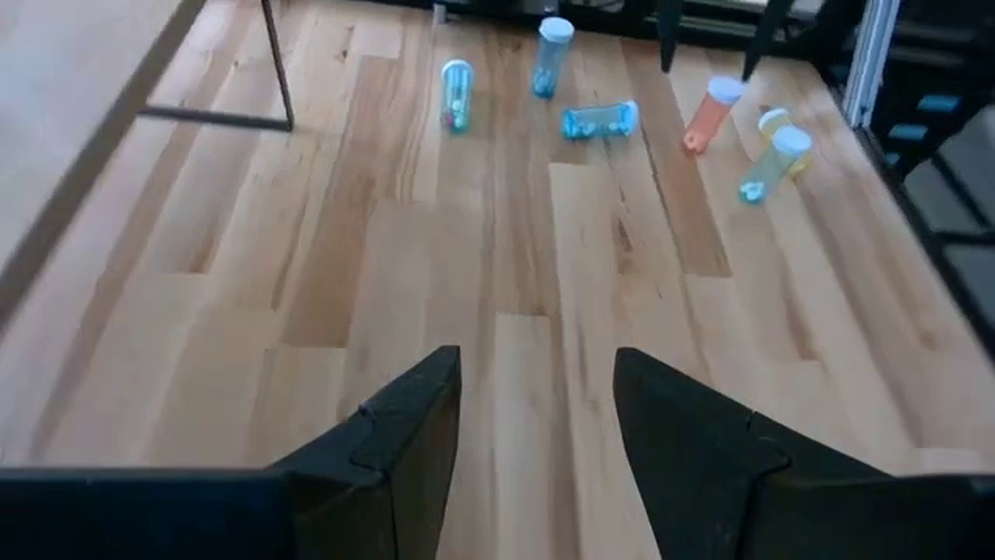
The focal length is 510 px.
Operator: If a loop walks image rows from top to bottom, which of the white cap seen at (554, 28) or the blue bottle seen at (613, 119) does it hit first?
Robot: the white cap
Operator: With y growing downward, would a filter keeping objects whose y is greater than the y of the blue bottle seen at (613, 119) keep the white cap seen at (554, 28)?
Robot: no
